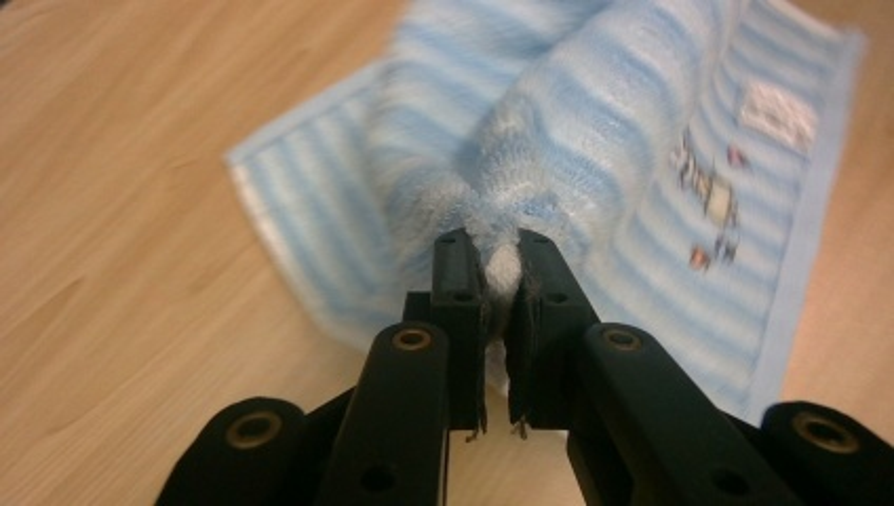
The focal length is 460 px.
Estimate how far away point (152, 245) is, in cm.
24.6
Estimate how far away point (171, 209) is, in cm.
25.1
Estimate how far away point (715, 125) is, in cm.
23.7
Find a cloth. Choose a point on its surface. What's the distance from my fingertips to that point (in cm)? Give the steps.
Where the fingertips would meet: at (486, 283), depth ≈ 11.4 cm
Cloth: at (625, 127), depth ≈ 17.5 cm
Ahead = object depth - fingertip depth = 17.5 - 11.4 = 6.1 cm
Right of the fingertips ≈ 5.9 cm
Down from the fingertips ≈ -5.6 cm
Straight-line distance = sqrt(ahead^2 + right^2 + down^2) = sqrt(6.1^2 + 5.9^2 + (-5.6)^2) = 10.2 cm
